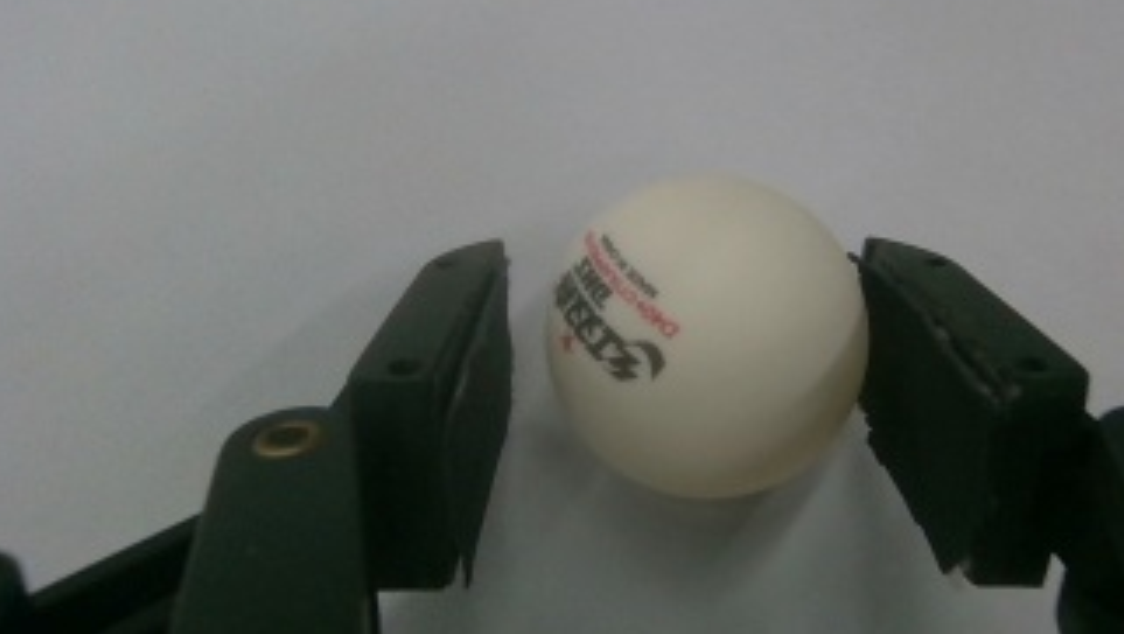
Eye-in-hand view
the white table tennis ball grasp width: 1.3in
